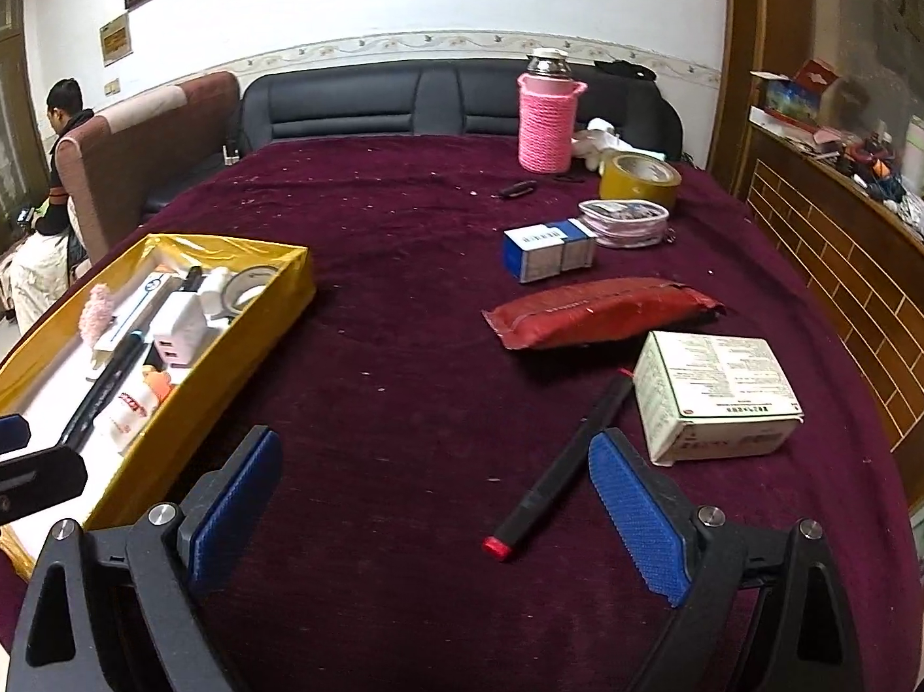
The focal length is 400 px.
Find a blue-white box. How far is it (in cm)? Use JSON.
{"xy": [547, 252], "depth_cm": 32.0}
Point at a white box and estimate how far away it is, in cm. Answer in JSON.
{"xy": [713, 393], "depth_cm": 18.1}
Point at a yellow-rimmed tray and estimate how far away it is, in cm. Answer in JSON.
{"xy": [259, 317], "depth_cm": 25.8}
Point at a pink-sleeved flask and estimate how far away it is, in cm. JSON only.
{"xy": [545, 125], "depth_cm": 49.0}
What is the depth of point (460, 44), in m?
1.405
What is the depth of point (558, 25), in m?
1.281
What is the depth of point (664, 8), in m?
1.109
